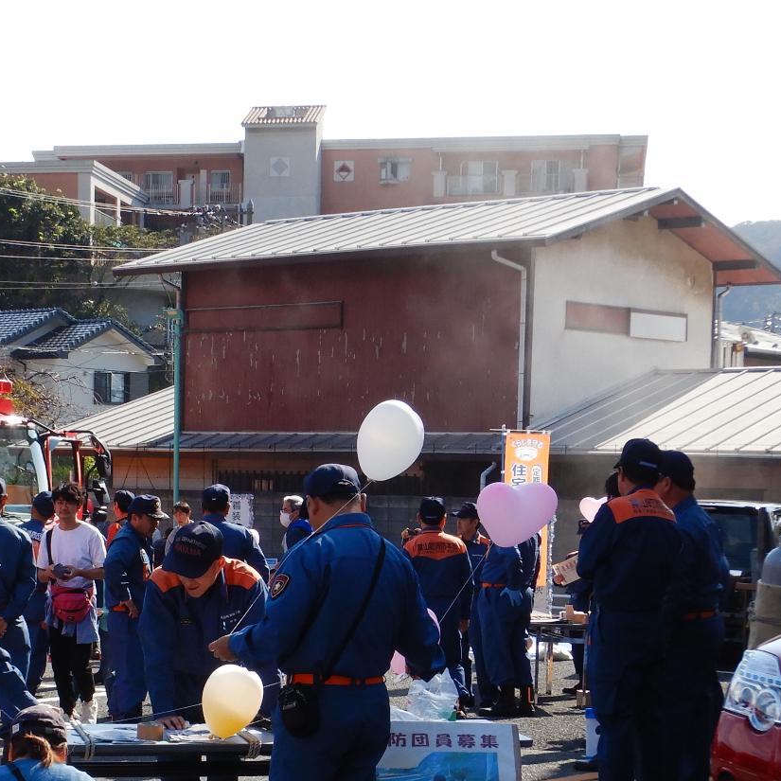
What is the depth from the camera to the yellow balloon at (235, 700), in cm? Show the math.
Edges: (229, 663), (229, 737)
Physical span across the line of sight ~ 28.5 cm
Span in pixels = 737 - 663 = 74 px
Focal length ~ 1500 px
Depth = focal length * physical span / span in pixels = 1500 * 28.5 / 74 = 577.7 cm
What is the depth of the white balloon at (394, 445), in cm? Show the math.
Edges: (389, 399), (389, 479)
Physical span across the line of sight ~ 36.8 cm
Span in pixels = 479 - 399 = 80 px
Depth = focal length * physical span / span in pixels = 1500 * 36.8 / 80 = 690.0 cm
